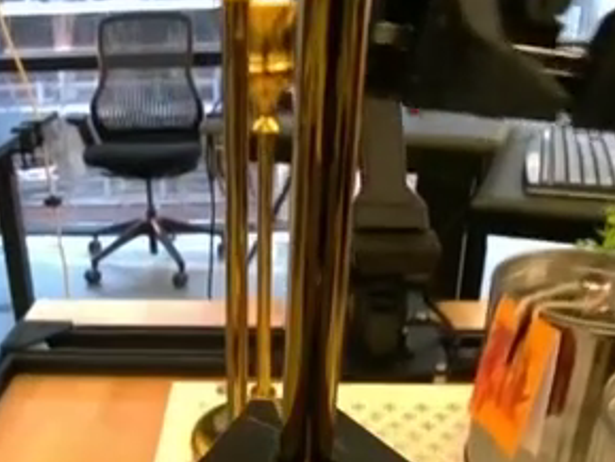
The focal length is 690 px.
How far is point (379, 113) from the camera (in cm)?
64.6
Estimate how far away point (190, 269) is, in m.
3.036
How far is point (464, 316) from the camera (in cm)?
77.7
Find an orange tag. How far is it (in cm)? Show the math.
Pixel: (509, 401)
Edge pixels: (480, 370), (546, 387)
Apparent span = sqrt((546 - 480)^2 + (387 - 370)^2) = 68 px
True span ≈ 2.5 cm
Distance from the camera = focal length * true span / apparent span = 690 * 2.5 / 68 = 25.4 cm
